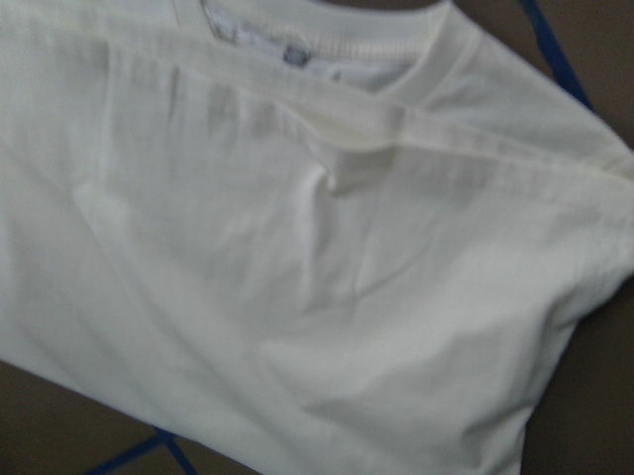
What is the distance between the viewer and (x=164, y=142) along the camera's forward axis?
0.324 meters

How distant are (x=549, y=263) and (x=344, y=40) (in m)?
0.191

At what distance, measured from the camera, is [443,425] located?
0.297 meters

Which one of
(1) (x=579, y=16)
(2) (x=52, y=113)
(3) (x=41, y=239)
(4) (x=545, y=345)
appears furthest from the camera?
(3) (x=41, y=239)

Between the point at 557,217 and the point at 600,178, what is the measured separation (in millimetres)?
33

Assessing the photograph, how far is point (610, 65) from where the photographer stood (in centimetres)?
26.5

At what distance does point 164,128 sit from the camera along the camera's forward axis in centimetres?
32.2

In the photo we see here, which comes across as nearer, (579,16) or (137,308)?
(579,16)

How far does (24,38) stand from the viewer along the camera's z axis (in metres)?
0.326

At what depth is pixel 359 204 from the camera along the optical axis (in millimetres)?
309

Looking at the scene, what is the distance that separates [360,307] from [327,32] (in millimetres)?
184

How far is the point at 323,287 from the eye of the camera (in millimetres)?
328

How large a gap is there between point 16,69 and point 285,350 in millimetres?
285

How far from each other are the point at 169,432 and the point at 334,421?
0.152m

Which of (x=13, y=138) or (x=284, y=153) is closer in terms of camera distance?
(x=284, y=153)

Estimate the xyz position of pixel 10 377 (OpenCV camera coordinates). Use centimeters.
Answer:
(-27.4, 12.6, 40.5)

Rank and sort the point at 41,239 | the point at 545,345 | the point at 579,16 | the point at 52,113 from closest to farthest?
the point at 579,16
the point at 545,345
the point at 52,113
the point at 41,239

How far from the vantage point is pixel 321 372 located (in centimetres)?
32.3

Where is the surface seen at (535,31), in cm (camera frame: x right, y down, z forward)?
(12.7, -12.0, 26.8)

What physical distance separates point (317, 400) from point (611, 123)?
0.259m

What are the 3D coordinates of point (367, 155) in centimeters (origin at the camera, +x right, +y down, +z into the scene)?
(3.2, -5.3, 30.1)

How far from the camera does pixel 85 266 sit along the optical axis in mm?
361

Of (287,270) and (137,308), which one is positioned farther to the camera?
(137,308)
